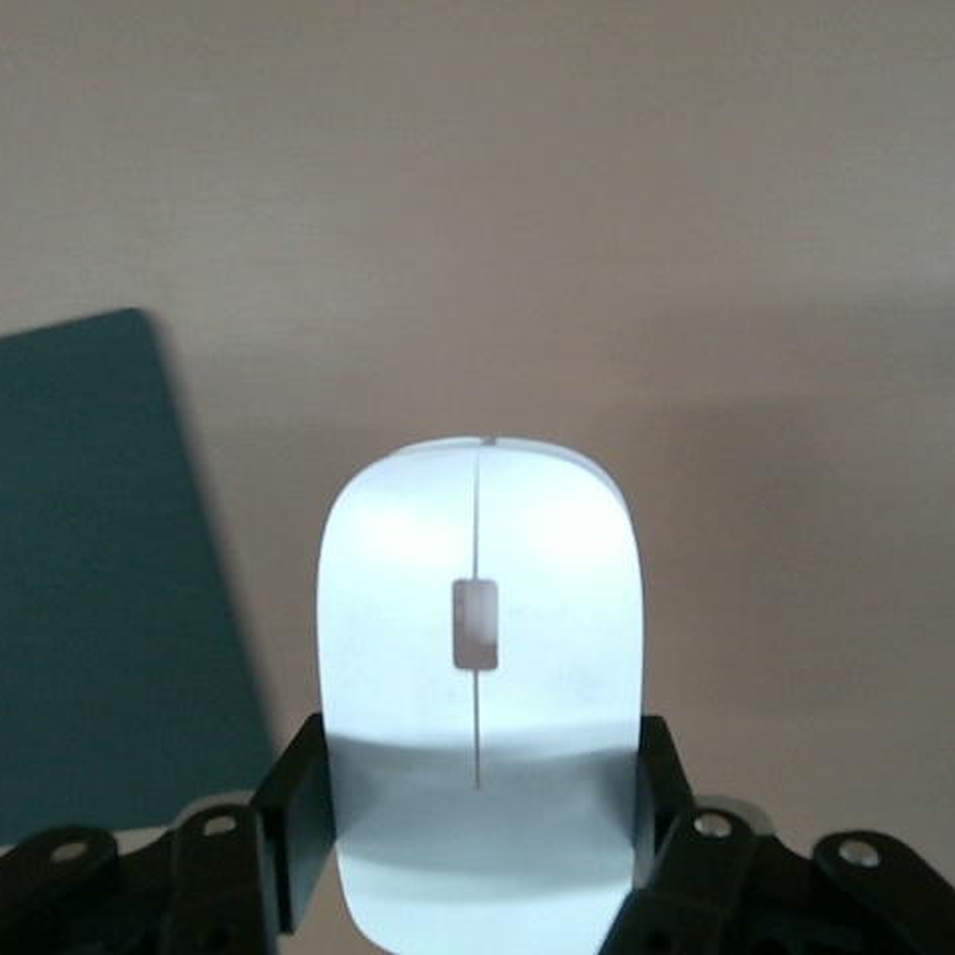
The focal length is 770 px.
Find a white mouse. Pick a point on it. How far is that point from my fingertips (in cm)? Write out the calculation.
Where the fingertips would meet: at (485, 777), depth ≈ 16.4 cm
White mouse: at (480, 615), depth ≈ 12.5 cm
Ahead = object depth - fingertip depth = 12.5 - 16.4 = -3.9 cm
Right of the fingertips ≈ 0.2 cm
Down from the fingertips ≈ -4.1 cm
Distance = √(ahead² + right² + down²) = √((-3.9)² + 0.2² + (-4.1)²) = 5.7 cm
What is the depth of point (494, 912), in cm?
14.0
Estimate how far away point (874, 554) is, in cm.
26.9
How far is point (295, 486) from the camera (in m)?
0.28
